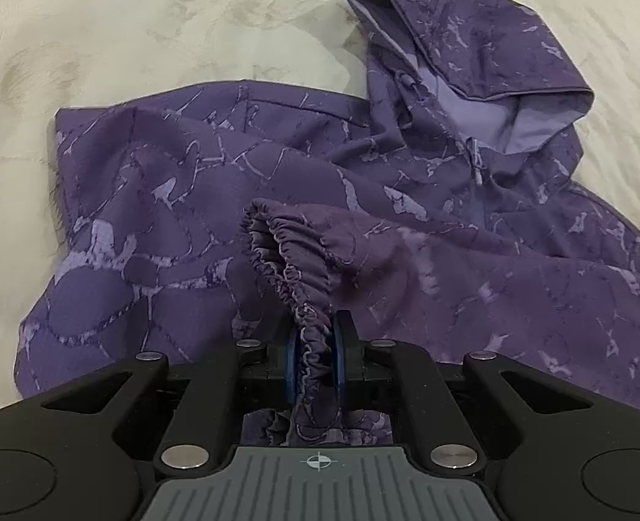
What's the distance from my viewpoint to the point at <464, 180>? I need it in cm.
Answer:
Close to 28.5 cm.
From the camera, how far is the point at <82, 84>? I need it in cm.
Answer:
Approximately 21.4 cm.
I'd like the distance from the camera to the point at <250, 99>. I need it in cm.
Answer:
About 24.2 cm from the camera.
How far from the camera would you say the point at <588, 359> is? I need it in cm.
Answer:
It's roughly 22.3 cm from the lens.
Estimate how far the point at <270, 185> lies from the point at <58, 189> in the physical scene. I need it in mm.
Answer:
Roughly 104 mm in a straight line.
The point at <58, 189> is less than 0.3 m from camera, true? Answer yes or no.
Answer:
yes
